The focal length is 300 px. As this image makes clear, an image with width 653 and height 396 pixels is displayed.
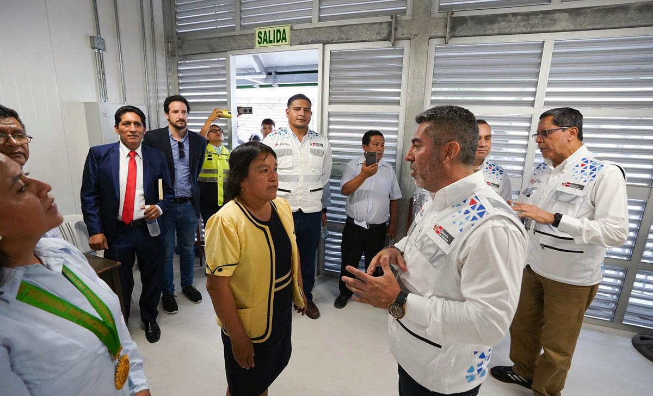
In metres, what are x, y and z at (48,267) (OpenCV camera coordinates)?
(-0.72, 0.18, 0.77)

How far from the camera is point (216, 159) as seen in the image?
3.41m

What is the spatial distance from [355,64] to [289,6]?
104cm

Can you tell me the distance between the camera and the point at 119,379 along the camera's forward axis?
87 cm

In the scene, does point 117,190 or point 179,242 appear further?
point 179,242

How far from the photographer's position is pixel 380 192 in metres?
3.02

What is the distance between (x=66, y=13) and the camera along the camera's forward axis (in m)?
2.85

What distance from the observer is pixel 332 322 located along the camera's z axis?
2.85 metres

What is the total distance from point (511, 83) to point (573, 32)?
0.58 m

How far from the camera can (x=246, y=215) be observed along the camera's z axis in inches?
53.9

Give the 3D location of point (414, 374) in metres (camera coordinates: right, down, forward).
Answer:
(0.33, 0.67, 1.13)

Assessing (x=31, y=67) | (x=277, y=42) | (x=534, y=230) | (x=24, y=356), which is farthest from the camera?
(x=277, y=42)

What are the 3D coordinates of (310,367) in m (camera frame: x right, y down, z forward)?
(-0.12, 1.29, 2.27)

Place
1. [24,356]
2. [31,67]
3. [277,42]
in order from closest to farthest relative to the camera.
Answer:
[24,356] < [31,67] < [277,42]

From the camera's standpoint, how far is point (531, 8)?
2.65m

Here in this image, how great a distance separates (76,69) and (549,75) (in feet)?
14.8

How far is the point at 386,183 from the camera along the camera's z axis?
119 inches

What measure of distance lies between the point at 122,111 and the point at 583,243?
3.30m

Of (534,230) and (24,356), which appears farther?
(534,230)

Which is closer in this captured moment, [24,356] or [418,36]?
[24,356]

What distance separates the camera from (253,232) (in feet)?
4.46

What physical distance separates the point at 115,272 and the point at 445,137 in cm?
212

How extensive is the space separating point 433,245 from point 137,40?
166 inches
